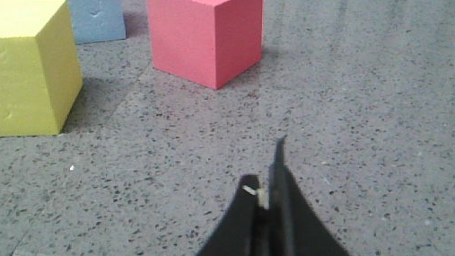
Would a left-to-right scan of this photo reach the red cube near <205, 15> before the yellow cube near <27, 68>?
no
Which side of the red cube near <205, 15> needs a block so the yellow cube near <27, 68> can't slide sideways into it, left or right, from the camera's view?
left
